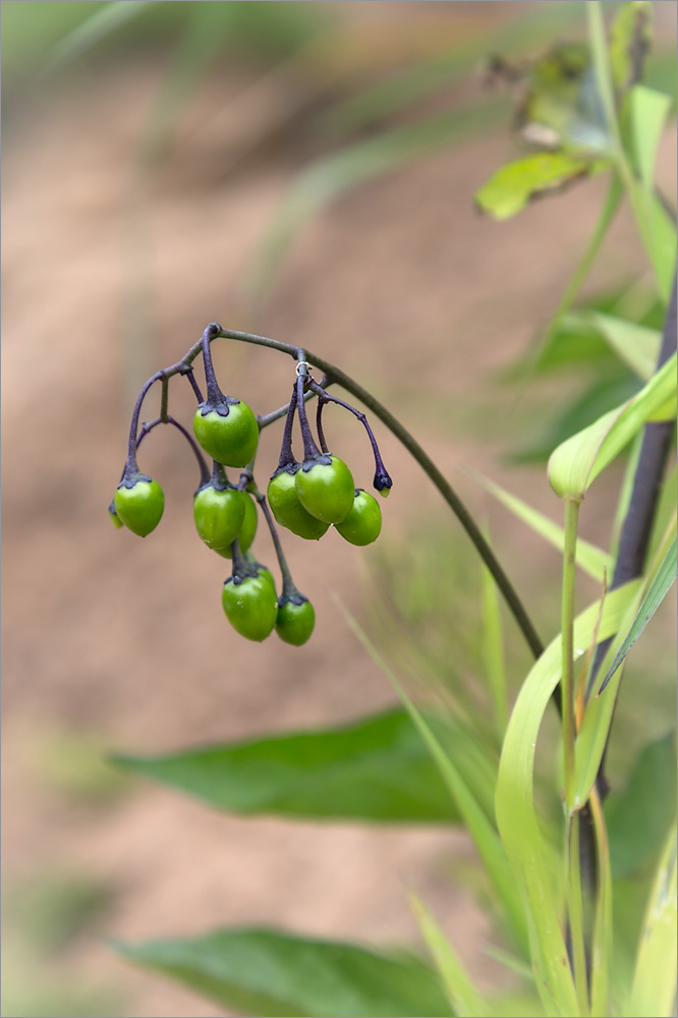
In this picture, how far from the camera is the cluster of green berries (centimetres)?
About 19.7 centimeters from the camera.
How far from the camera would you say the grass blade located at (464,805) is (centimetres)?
Its depth is about 23.5 centimeters.
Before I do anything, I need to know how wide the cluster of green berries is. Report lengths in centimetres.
I'd say 4.0 centimeters.
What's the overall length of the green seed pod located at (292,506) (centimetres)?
About 1.0 centimeters.
